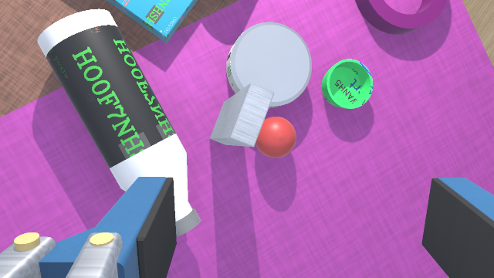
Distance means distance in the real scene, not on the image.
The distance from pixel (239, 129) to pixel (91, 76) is 14 cm.
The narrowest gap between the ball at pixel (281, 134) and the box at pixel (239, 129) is 2 cm.
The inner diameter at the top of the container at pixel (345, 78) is 5 cm.
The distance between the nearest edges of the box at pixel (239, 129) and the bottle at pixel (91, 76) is 3 cm.
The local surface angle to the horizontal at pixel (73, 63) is 22 deg.
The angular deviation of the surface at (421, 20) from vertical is 90 deg.
